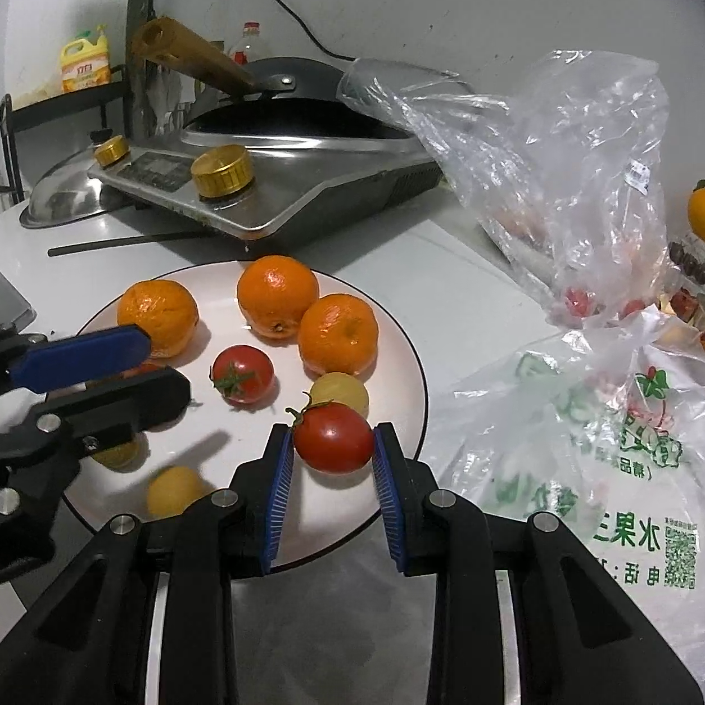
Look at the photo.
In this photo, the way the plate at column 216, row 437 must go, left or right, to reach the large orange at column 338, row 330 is right.
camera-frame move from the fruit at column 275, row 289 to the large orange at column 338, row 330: 3.0 cm right, 2.1 cm down and 1.4 cm back
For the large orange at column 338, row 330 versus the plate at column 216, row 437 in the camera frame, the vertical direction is up.
